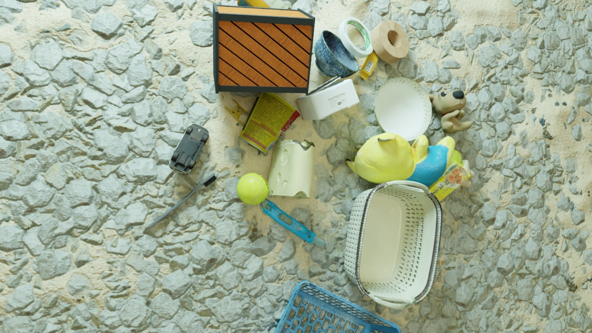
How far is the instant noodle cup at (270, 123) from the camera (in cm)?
87.2
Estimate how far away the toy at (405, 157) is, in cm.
92.5
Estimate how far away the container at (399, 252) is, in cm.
90.3
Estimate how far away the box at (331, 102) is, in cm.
90.0
